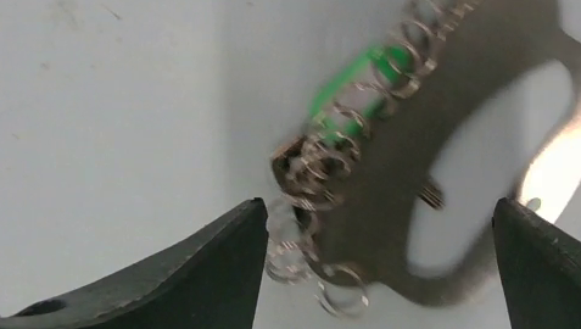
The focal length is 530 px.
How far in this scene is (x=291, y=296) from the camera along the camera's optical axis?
236mm

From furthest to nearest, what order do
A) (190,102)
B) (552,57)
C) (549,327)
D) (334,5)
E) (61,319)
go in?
(190,102), (334,5), (552,57), (549,327), (61,319)

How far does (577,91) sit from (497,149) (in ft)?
0.126

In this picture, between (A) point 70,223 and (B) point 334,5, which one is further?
(A) point 70,223

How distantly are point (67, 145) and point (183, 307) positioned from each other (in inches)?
8.18

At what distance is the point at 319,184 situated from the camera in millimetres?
228

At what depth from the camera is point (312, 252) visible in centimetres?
23.1

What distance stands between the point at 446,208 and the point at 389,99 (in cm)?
5.1

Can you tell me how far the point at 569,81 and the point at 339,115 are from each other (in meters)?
0.095

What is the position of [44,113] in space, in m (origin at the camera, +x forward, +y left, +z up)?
(0.279, 0.118, 0.025)

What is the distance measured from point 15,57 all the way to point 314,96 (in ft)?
0.517

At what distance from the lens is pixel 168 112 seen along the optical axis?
0.255 meters

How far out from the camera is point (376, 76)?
8.57 inches

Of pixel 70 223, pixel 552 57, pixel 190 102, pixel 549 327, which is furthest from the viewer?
pixel 70 223

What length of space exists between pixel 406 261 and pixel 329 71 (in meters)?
0.087

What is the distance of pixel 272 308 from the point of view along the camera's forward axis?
24.0 centimetres

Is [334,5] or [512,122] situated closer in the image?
[512,122]

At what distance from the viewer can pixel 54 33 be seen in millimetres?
276

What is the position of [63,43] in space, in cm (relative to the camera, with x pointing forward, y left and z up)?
(27.4, 10.8, 5.9)

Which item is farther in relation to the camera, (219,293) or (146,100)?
(146,100)

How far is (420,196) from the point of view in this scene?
214 mm

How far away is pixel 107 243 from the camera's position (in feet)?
0.884

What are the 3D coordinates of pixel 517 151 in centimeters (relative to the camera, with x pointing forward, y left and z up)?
(19.9, -9.1, 0.5)
